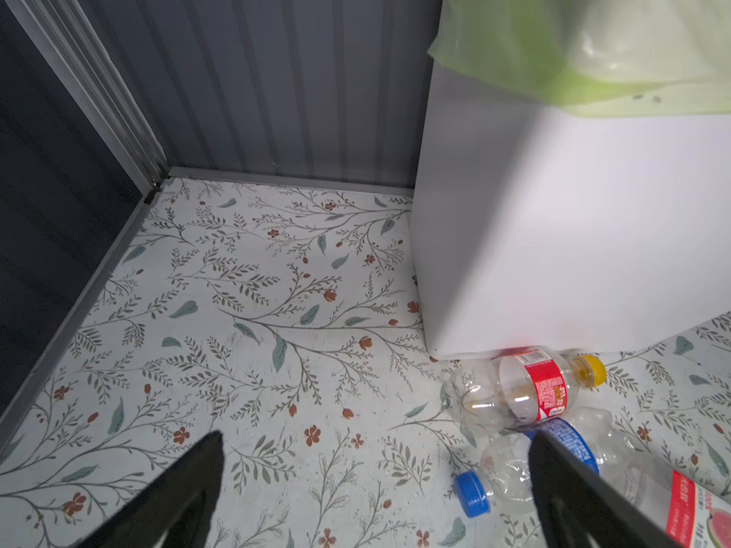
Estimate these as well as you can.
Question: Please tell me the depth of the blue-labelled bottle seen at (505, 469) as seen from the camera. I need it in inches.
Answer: 10.1in

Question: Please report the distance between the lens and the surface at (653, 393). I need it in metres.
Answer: 0.335m

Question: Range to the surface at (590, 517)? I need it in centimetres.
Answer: 6.5cm

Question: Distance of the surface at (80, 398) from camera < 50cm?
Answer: Yes

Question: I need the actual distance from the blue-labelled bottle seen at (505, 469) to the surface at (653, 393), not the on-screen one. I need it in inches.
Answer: 8.7in

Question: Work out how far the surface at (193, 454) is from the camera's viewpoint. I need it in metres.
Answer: 0.084m

